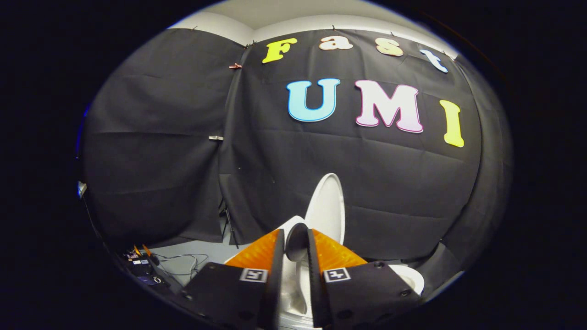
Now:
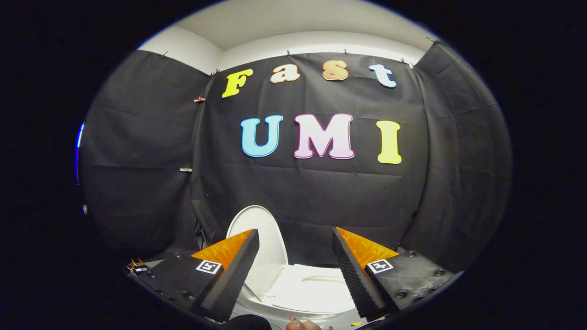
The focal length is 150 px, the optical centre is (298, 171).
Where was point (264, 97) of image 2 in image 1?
[315, 62]
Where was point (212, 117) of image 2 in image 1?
[250, 83]
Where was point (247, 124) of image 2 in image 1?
[295, 87]
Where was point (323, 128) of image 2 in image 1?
[389, 96]
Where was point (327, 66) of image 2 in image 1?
[380, 42]
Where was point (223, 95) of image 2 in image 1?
[263, 61]
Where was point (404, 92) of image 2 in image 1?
[455, 80]
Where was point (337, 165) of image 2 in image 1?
[404, 139]
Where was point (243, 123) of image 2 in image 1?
[290, 85]
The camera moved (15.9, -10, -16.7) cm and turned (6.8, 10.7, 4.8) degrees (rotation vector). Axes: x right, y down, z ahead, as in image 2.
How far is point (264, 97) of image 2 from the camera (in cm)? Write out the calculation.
Match in image 1: (315, 62)
Lens distortion: too large to triangulate
Depth by eye ≈ 101.6 cm
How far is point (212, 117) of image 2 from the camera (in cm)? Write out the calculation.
Match in image 1: (250, 83)
Lens distortion: too large to triangulate
Depth by eye ≈ 112.1 cm
